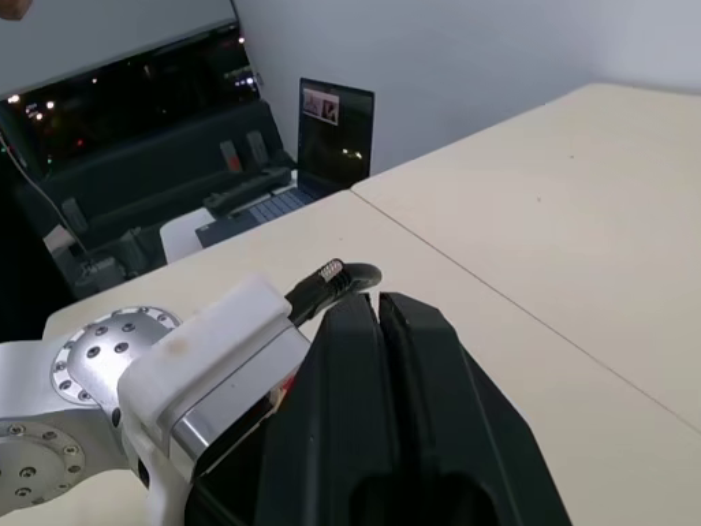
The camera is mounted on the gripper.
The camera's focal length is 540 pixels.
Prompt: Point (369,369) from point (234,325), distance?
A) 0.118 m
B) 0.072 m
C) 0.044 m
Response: B

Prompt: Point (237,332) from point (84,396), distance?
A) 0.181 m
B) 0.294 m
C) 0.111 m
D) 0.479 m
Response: C

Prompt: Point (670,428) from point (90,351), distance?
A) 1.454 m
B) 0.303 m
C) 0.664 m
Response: B

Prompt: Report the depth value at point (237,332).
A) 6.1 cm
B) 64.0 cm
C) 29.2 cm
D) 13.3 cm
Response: D

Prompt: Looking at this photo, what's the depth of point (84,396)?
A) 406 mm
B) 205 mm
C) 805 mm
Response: B

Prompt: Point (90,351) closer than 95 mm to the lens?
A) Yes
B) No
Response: B

